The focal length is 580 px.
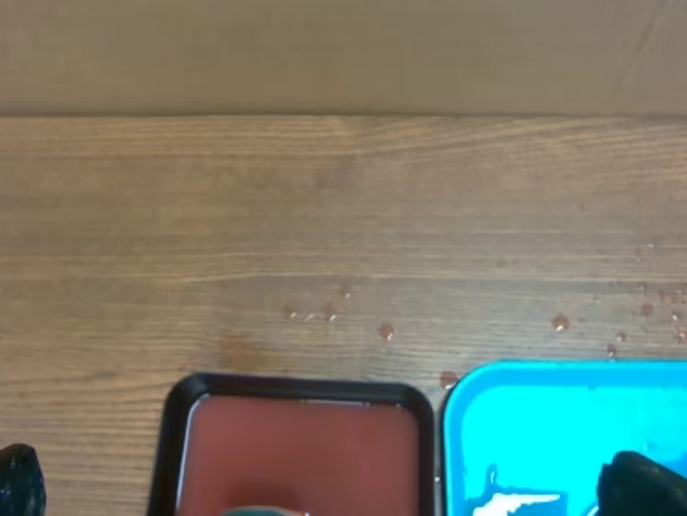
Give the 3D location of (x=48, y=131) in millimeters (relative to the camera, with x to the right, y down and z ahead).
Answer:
(-291, -125, 557)

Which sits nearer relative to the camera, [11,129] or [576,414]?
[576,414]

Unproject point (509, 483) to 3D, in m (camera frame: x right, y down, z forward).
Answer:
(0.115, 0.157, 0.398)

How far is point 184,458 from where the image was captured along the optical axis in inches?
16.14

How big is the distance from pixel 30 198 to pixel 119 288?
0.14 metres

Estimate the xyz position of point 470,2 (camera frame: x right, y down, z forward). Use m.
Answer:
(0.094, -0.189, 0.434)

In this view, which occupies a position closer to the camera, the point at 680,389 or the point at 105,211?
the point at 680,389

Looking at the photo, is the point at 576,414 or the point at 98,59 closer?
the point at 576,414

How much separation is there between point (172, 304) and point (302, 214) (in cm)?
13.5

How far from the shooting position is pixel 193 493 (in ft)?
1.31

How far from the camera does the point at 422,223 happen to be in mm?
493

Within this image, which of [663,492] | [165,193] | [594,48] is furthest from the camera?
[165,193]

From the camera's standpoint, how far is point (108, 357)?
454 millimetres

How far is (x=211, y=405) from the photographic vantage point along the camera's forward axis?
0.43 meters

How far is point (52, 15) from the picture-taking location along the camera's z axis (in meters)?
0.46

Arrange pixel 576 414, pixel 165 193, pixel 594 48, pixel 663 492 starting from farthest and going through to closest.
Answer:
pixel 165 193 → pixel 594 48 → pixel 576 414 → pixel 663 492

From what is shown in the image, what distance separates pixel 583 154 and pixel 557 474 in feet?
0.91

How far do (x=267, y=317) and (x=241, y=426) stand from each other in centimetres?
8.9

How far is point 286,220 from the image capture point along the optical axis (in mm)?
501

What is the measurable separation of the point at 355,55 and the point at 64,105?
0.979 feet

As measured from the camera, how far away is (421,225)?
493mm

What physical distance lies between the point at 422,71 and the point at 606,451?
0.33 meters

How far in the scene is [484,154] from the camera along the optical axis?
0.52 meters
